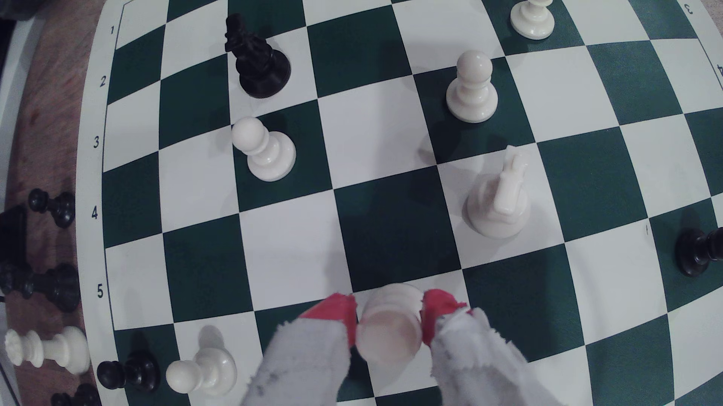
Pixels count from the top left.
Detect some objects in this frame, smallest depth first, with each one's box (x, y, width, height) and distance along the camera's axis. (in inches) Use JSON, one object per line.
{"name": "white chess pawn", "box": [467, 145, 63, 94], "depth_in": 4.8}
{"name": "black chess piece", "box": [675, 227, 48, 50], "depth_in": 5.2}
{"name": "white chess pawn", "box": [166, 348, 71, 48], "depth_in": 5.9}
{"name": "black chess piece", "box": [96, 350, 65, 42], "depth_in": 6.1}
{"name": "white chess pawn", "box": [446, 50, 52, 73], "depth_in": 6.1}
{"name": "white chess pawn", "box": [5, 326, 85, 49], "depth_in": 6.3}
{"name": "white chess pawn", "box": [232, 117, 64, 65], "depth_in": 6.4}
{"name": "black chess piece", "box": [0, 262, 80, 51], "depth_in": 6.6}
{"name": "black chess piece", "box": [225, 13, 66, 85], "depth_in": 6.6}
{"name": "green and white chessboard", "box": [77, 0, 646, 406], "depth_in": 6.9}
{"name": "black chess piece", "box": [28, 188, 47, 40], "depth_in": 7.2}

